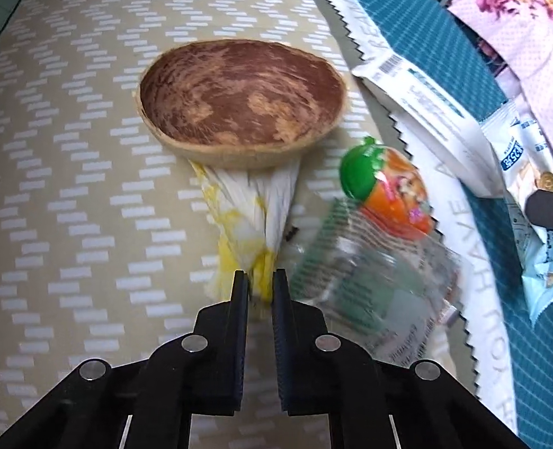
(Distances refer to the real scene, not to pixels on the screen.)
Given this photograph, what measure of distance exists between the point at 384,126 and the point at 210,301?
16.3cm

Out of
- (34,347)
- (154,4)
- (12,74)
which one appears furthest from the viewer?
(154,4)

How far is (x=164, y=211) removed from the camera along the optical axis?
152 mm

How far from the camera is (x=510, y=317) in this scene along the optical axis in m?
0.191

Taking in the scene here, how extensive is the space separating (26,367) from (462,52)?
0.483 metres

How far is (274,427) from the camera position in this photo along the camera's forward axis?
0.424 ft

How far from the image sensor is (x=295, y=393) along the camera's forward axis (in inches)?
2.64

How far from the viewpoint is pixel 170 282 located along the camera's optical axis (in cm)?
14.1

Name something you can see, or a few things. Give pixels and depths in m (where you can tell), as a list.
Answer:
- beige chevron cloth (54, 121): 0.149 m
- brown coconut-shell bowl (242, 95): 0.179 m
- yellow-and-white plastic wrapper (261, 201): 0.144 m
- crushed clear bottle (372, 269)

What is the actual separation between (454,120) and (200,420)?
24.7 cm

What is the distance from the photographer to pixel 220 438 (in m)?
0.122

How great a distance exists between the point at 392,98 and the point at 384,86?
0.41 inches

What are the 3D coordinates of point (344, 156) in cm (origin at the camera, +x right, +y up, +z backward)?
(4.1, 4.0, -19.1)

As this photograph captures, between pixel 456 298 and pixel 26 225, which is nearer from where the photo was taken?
pixel 26 225

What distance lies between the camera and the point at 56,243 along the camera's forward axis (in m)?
0.131

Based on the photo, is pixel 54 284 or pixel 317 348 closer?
pixel 317 348

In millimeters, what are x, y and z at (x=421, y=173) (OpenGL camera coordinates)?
(100, 34, -208)

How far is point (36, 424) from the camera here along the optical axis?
4.5 cm
